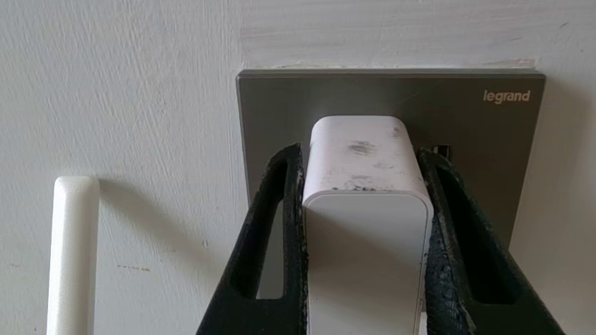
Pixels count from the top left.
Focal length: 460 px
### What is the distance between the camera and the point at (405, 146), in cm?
11.8 centimeters

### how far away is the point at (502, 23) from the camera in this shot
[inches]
4.9 inches

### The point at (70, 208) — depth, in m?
0.150 meters

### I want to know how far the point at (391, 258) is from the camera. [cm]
10.6 centimeters

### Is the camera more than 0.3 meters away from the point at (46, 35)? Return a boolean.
false

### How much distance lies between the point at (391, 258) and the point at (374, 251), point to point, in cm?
0.4 centimeters

